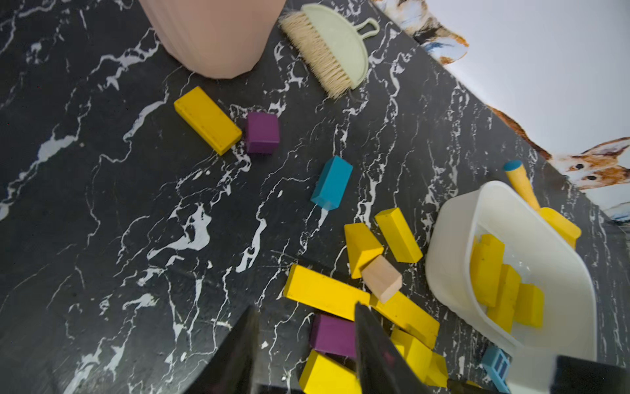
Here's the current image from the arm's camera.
### If a wipe transition reveals the image starting from the right edge, is the gripper revealed before or after the purple cube at (263, 127)?
before

### To drag a selection box from the center of the small yellow block at (195, 107) to the center of the magenta block at (333, 331) in top-origin pixel coordinates, would the y displacement be positive or negative?
positive

### If you swept your eyes up from the bottom edge of the picture, which of the small yellow block at (195, 107) or the teal block at (329, 190) would you come to first?
the teal block

### Turn this photo 90° to the right: does the teal block at (329, 190) end up above or below the small yellow block at (195, 107)?
below

### If the camera had to dodge the small yellow block at (195, 107), which way should it dodge, right or left?
right

